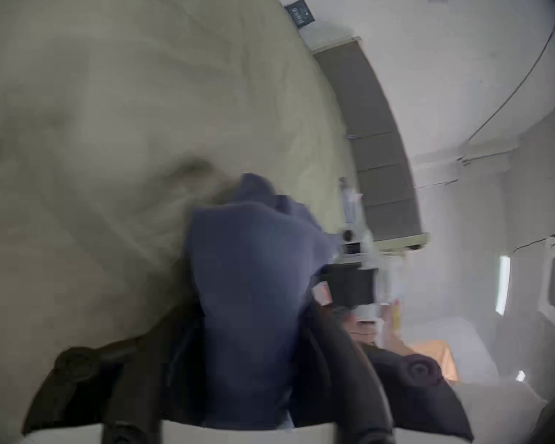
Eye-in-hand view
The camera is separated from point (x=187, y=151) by 0.102 metres.
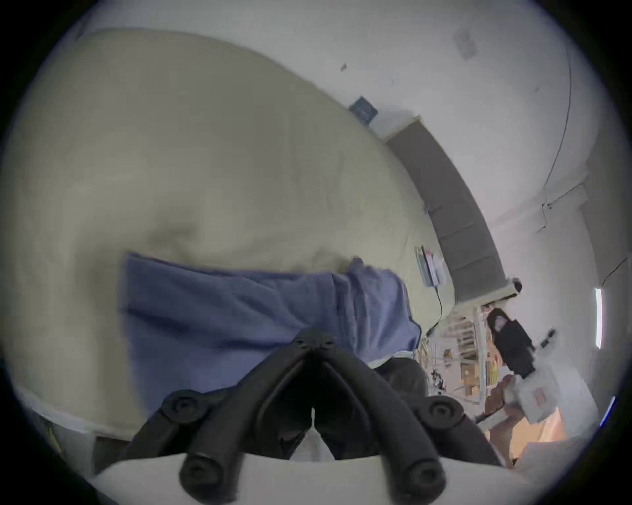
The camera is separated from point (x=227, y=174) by 0.217 metres.
